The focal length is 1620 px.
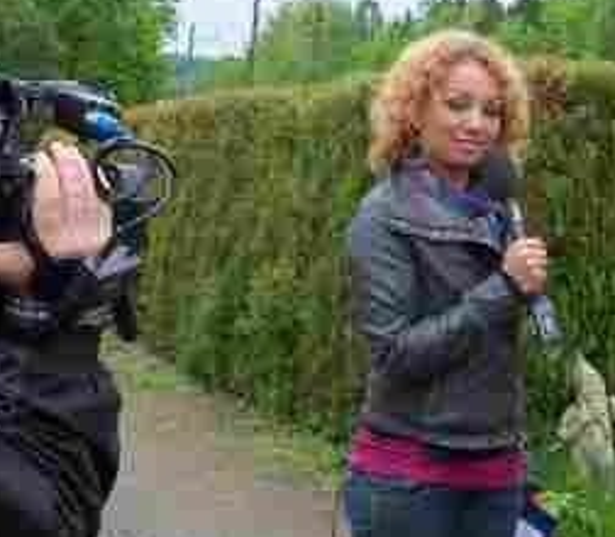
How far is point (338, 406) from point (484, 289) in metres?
5.97

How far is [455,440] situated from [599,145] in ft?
13.7

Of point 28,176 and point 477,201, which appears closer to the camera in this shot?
point 28,176

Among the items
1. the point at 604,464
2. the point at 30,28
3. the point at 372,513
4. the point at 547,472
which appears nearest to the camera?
the point at 372,513

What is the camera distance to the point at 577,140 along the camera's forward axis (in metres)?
7.55

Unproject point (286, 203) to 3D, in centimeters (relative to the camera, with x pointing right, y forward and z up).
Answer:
(-13, 1056, 42)

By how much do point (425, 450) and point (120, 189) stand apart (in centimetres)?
186

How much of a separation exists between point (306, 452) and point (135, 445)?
1.18m

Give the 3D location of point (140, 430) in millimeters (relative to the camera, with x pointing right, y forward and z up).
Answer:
(-1099, 10765, -1072)

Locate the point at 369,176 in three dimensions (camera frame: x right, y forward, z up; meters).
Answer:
(0.35, 9.00, 0.51)

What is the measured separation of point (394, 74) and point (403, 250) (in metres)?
0.46

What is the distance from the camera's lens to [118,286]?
1844 millimetres

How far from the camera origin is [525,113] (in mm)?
3927

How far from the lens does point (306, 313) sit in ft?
32.9

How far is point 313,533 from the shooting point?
7818 mm

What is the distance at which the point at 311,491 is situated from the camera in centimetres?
877

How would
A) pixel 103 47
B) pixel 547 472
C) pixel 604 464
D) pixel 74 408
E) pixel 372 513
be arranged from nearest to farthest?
1. pixel 74 408
2. pixel 372 513
3. pixel 604 464
4. pixel 547 472
5. pixel 103 47

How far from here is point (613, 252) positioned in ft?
24.9

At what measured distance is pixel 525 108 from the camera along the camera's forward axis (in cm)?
392

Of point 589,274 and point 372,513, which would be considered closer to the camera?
point 372,513

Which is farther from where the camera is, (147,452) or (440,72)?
(147,452)

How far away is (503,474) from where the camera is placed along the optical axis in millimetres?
3755

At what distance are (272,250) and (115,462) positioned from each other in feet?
29.9
